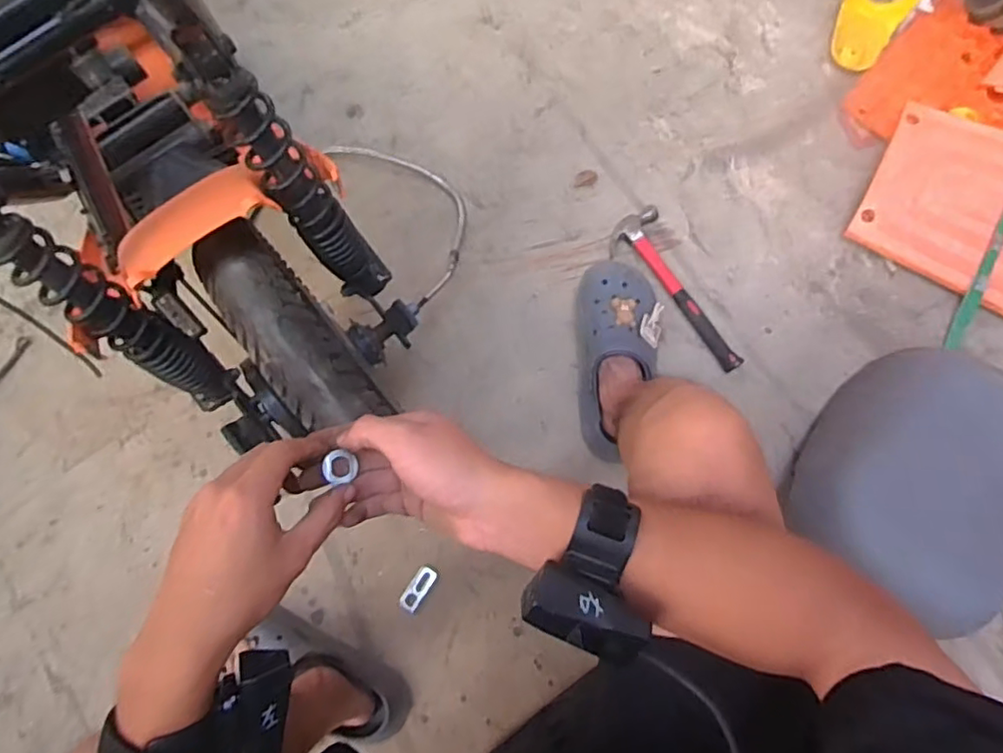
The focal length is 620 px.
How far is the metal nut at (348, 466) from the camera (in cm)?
42.6
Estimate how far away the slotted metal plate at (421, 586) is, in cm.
81.2
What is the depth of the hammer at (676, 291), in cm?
91.5
